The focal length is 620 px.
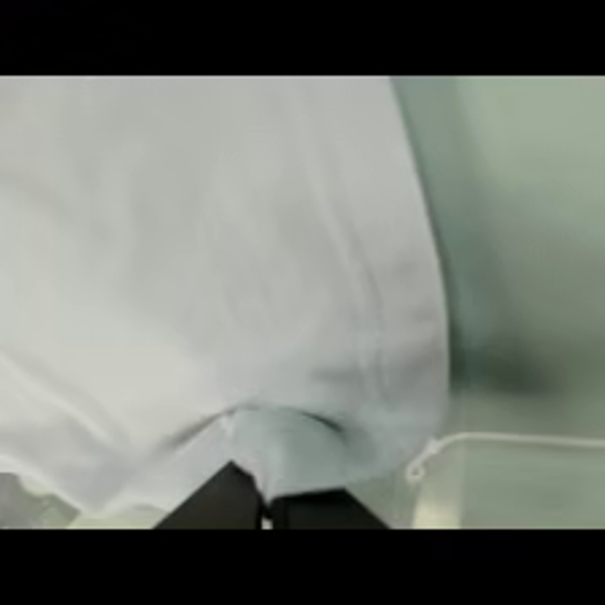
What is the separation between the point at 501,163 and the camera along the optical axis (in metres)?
0.12

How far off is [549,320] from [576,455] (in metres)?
0.04

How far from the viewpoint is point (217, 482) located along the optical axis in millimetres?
156

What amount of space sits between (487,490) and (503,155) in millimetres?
96

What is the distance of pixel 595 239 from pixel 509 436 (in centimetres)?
5.9

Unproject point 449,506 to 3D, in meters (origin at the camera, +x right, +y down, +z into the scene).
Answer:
(0.055, 0.050, 0.183)

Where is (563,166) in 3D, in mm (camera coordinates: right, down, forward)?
(53, -30, 110)

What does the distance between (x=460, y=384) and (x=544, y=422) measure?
2.1cm

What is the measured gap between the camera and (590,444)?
0.14 metres

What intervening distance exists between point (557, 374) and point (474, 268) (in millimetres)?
31

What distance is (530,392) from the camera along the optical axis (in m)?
0.14

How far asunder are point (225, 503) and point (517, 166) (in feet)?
0.31

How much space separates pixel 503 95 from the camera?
10.8 cm

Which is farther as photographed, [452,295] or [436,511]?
[436,511]

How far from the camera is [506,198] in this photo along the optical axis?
0.12m

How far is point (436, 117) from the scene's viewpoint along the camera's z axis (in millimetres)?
116

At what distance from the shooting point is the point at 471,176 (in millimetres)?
119

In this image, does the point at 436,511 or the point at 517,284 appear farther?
the point at 436,511

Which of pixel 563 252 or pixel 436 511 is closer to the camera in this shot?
pixel 563 252

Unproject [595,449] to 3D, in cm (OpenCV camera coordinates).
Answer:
(7.7, 2.6, 14.3)

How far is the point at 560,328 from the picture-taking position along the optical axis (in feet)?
0.42
